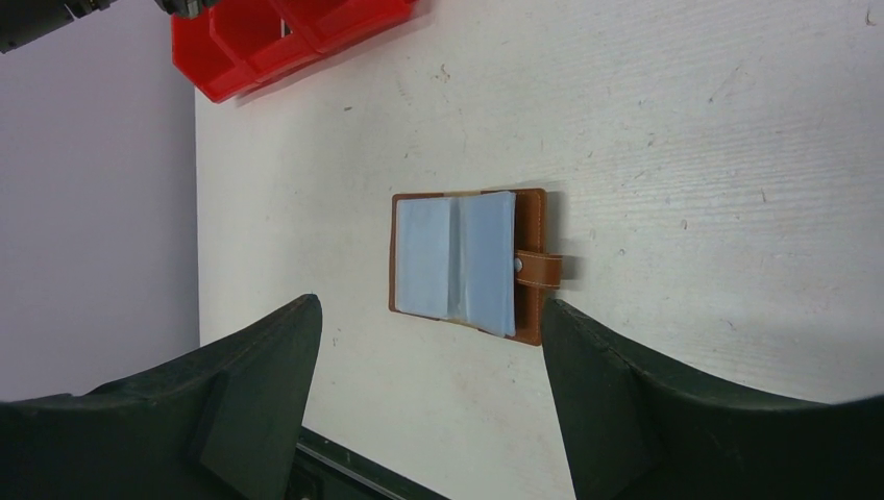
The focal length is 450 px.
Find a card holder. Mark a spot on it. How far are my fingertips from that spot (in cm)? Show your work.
Where the fingertips would meet: at (429, 304), depth: about 14.9 cm
Card holder: at (443, 228), depth: about 35.5 cm
Ahead = object depth - fingertip depth = 35.5 - 14.9 = 20.6 cm
Right of the fingertips: about 0.7 cm
Down from the fingertips: about -3.4 cm
Total distance = sqrt(ahead^2 + right^2 + down^2) = sqrt(20.6^2 + 0.7^2 + (-3.4)^2) = 20.9 cm
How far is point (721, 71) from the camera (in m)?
0.238
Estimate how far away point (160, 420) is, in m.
0.062
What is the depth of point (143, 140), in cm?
69.9
